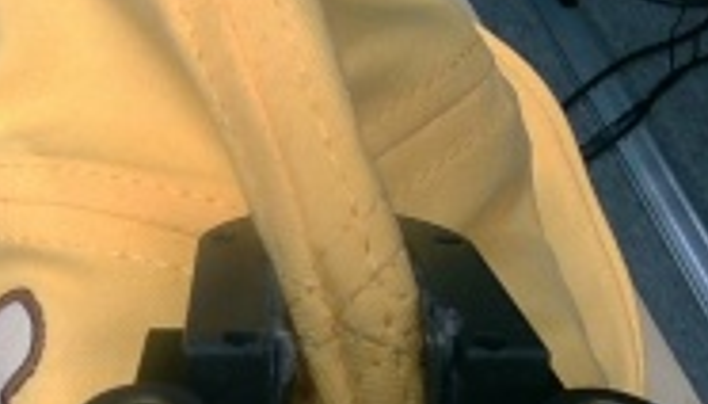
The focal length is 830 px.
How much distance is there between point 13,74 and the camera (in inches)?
4.73

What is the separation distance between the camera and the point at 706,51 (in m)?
1.615

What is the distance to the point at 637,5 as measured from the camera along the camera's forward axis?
1627 mm

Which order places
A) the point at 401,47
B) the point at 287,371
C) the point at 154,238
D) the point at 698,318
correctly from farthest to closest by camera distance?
the point at 698,318 > the point at 401,47 > the point at 154,238 > the point at 287,371

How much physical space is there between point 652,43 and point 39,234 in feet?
5.271

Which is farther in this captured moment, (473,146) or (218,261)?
(473,146)

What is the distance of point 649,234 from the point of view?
1367mm

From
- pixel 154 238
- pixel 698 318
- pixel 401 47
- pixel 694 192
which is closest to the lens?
pixel 154 238

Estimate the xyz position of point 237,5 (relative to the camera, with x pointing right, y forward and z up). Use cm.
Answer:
(-1.3, 9.0, 2.1)

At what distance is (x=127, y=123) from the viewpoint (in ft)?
0.375

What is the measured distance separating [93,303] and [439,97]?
75 millimetres

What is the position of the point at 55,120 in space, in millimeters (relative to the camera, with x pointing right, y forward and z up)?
(-44, 117, 12)

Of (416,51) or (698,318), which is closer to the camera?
(416,51)

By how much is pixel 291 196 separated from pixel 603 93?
1481 mm

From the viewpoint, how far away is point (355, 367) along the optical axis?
88mm

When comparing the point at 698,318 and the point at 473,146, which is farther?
the point at 698,318

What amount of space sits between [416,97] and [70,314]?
0.238 feet

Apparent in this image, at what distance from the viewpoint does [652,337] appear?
53.7 centimetres

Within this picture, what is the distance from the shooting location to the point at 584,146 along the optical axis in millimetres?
1420

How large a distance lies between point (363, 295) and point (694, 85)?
160.2 cm

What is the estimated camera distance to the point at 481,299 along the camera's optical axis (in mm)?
88

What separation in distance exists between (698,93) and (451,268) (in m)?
1.585

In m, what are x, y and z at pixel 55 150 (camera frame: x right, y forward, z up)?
(-0.044, 0.117, 0.008)
